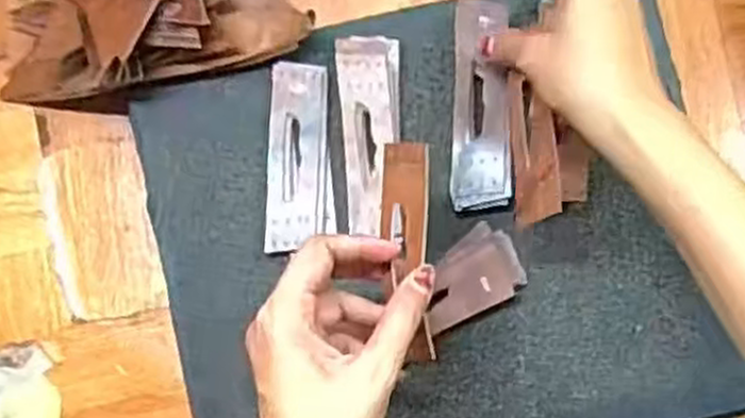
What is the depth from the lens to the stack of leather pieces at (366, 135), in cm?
50.8
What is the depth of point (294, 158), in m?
0.51
